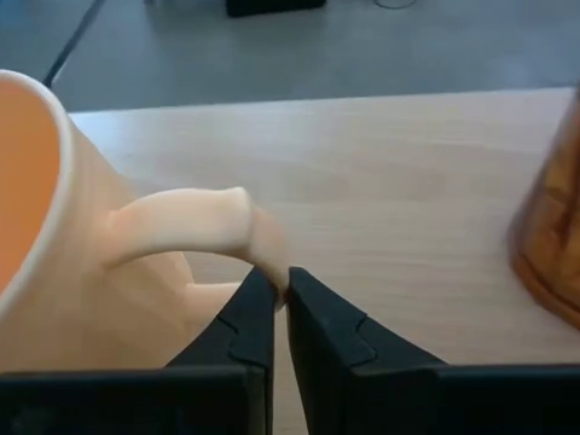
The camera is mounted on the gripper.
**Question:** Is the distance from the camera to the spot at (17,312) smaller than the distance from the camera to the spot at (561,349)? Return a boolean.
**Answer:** True

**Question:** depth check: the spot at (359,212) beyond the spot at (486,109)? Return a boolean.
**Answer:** False

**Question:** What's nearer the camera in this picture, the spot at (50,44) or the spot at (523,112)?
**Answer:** The spot at (523,112).

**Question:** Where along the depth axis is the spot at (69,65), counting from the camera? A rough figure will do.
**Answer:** 219 cm.

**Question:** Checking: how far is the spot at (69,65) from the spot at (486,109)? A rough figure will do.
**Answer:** 255 cm.

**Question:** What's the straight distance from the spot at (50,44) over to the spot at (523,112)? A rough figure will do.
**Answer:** 280 cm.

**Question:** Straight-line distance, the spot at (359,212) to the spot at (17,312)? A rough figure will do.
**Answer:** 15 cm.

